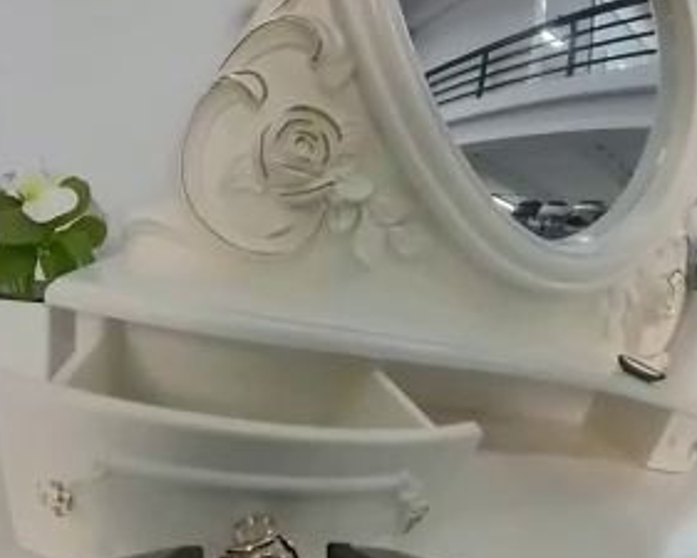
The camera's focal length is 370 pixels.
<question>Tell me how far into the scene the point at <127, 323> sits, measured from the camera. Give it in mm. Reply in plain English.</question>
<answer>From the lens, the point at <127, 323> is about 154 mm away.</answer>
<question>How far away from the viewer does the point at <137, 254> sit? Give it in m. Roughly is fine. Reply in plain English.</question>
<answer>The distance from the camera to the point at <137, 254> is 0.25 m.</answer>
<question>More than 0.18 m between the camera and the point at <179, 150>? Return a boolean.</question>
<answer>True</answer>
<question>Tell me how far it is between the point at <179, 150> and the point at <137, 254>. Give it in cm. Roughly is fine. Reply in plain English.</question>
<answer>Straight-line distance, the point at <179, 150> to the point at <137, 254>: 8 cm.</answer>
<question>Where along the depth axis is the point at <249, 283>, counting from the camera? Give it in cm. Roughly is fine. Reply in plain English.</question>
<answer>The distance between the lens and the point at <249, 283> is 28 cm.</answer>
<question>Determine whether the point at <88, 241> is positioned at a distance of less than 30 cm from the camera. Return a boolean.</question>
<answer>True</answer>
